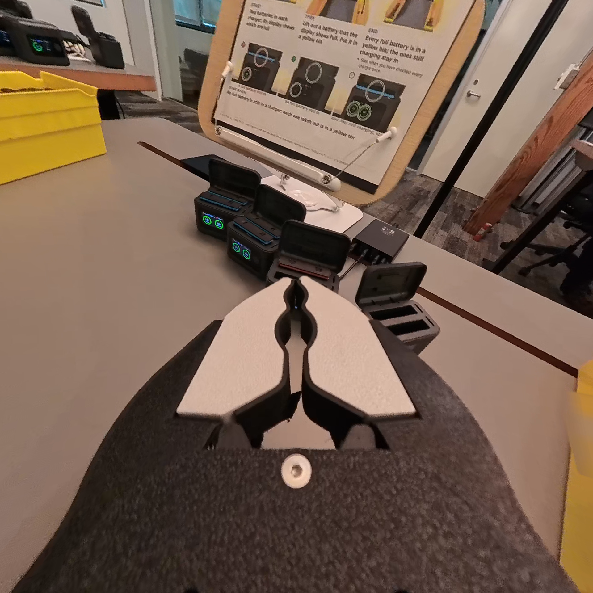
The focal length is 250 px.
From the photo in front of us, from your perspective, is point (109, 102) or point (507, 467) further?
point (109, 102)

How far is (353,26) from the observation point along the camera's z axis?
293 mm

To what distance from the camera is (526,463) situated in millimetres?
221

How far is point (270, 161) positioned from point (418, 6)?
0.732 feet

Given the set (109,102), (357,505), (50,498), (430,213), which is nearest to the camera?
(357,505)

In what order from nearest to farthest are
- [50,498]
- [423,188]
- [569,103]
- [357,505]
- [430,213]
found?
1. [357,505]
2. [50,498]
3. [430,213]
4. [569,103]
5. [423,188]

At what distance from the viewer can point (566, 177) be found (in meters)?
2.970

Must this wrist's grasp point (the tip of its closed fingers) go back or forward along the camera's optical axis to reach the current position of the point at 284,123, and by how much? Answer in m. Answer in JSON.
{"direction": "forward", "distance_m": 0.199}

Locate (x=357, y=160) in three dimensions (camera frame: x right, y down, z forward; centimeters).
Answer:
(7.7, -17.1, 31.2)

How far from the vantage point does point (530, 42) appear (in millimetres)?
917

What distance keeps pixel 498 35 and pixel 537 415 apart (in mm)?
3886

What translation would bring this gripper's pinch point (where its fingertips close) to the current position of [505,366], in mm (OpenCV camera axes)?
(250, 93, 154)

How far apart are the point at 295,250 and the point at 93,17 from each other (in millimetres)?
4598

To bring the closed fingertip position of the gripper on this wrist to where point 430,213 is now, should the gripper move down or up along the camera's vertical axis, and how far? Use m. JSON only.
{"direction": "up", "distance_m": 0.456}

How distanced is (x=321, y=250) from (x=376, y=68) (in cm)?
22.4

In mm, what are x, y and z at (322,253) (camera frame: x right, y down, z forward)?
(30, -49, 280)

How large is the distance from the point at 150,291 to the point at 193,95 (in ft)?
16.234

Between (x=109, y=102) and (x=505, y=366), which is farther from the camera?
(x=109, y=102)

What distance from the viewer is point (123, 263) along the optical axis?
0.970 feet

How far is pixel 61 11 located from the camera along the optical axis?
2.590 m

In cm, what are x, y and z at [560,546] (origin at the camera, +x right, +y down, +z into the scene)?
(19.4, 18.4, 18.3)

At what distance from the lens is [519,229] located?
2.626m

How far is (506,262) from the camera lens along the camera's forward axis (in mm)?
1597

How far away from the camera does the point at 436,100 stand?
0.274m

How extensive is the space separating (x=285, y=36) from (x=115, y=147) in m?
0.407

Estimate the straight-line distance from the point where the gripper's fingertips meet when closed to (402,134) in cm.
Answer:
26.4

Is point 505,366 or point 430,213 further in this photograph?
point 430,213
